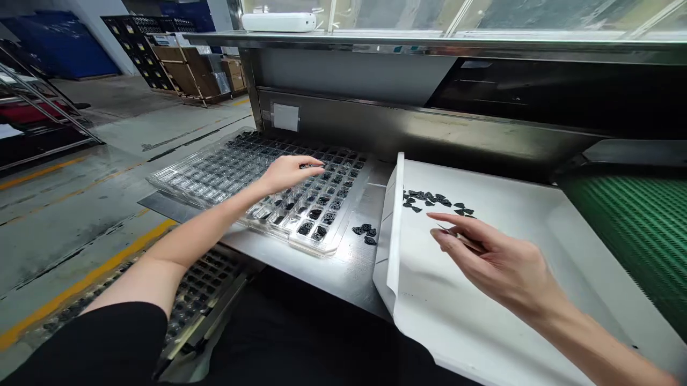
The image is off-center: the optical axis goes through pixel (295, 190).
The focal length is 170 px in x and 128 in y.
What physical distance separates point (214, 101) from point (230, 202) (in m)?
3.37

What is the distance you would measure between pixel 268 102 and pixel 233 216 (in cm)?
51.2

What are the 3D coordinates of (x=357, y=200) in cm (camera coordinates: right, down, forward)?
(16.1, 3.3, 43.5)

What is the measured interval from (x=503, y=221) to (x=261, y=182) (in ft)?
1.91

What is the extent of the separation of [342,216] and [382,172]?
24.7 cm

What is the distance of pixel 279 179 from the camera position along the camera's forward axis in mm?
314

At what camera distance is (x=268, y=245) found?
36.3 cm

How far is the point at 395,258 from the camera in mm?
240

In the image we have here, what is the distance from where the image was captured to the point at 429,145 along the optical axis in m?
0.47

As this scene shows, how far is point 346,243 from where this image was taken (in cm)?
36.6

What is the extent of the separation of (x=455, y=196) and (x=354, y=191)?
0.27m

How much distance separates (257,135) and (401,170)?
0.51 m

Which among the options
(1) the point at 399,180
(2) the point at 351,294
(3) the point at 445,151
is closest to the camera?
(2) the point at 351,294

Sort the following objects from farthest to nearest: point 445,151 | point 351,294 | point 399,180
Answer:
point 445,151 > point 399,180 > point 351,294

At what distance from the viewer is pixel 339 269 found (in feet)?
1.09

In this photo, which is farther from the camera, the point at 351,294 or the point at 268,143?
the point at 268,143

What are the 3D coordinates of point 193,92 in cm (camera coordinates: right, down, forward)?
(-146.3, -186.8, 238.6)

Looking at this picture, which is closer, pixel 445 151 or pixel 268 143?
pixel 445 151

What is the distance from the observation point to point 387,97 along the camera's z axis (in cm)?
41.7

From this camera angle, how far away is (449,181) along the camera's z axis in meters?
0.47

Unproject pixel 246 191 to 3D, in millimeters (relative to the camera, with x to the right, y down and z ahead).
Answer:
(-91, 2, 310)

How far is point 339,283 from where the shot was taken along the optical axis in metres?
0.31

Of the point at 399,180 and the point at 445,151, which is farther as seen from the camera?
the point at 445,151
